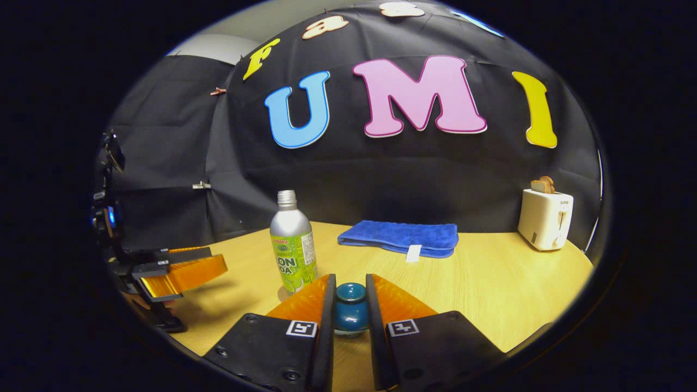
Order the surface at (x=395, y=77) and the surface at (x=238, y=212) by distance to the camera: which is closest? the surface at (x=395, y=77)
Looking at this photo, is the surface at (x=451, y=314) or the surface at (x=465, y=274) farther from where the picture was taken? the surface at (x=465, y=274)
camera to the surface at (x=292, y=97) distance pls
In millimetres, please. 579 mm
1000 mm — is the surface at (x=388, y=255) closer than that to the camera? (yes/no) yes
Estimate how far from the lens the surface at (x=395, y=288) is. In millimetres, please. 111 mm
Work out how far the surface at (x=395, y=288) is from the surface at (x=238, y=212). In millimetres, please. 973 mm
